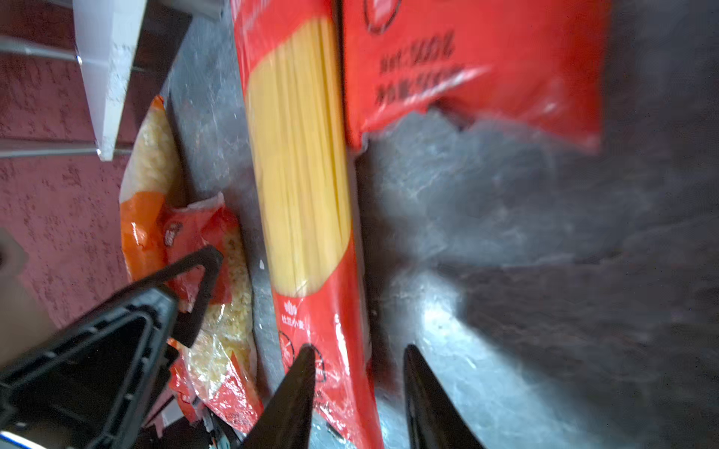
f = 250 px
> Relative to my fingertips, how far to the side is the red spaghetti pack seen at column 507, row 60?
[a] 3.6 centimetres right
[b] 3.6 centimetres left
[a]
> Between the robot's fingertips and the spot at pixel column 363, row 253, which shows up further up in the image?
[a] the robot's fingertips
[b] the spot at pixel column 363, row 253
[b]
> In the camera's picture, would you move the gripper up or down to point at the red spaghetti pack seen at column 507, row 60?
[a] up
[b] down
[a]
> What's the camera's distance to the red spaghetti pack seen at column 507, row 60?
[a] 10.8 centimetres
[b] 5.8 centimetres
[b]
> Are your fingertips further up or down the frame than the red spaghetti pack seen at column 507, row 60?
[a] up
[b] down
[b]
